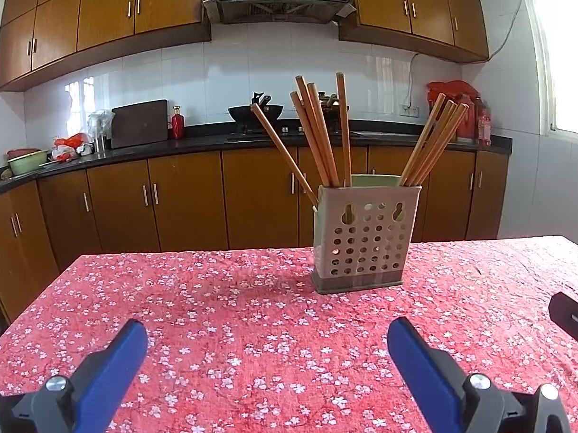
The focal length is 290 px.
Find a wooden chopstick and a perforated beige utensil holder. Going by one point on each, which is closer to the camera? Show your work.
Wooden chopstick: at (286, 157), depth ≈ 29.6 cm
Perforated beige utensil holder: at (363, 221), depth ≈ 33.6 cm
Comparison: 29.6 < 33.6
Closer to the camera: wooden chopstick
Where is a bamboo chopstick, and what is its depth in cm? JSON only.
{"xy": [442, 97], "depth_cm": 24.8}
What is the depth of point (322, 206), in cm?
33.1
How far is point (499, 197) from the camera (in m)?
1.564
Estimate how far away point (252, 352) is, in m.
0.278
